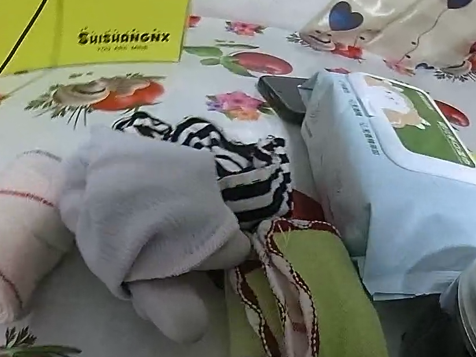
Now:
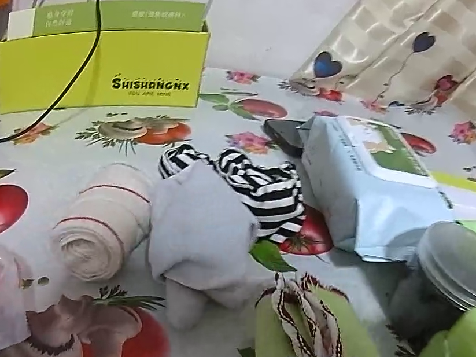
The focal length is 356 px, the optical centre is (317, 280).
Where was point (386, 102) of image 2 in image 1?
[412, 63]
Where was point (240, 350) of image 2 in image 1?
out of view
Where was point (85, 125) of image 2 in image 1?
[41, 91]
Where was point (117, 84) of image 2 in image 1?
[83, 40]
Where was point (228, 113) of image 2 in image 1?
[218, 68]
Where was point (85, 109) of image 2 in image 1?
[49, 70]
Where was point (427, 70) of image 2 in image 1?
[461, 31]
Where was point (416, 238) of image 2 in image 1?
[453, 261]
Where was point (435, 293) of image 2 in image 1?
out of view
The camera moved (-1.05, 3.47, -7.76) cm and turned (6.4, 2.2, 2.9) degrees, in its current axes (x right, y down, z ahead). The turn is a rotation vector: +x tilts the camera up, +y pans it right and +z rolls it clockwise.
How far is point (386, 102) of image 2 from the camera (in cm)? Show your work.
Match in image 1: (412, 63)
Lens distortion: too large to triangulate
Depth ≈ 60.5 cm
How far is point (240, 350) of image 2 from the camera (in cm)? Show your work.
Match in image 1: out of view, so can't triangulate
Depth ≈ 18.0 cm
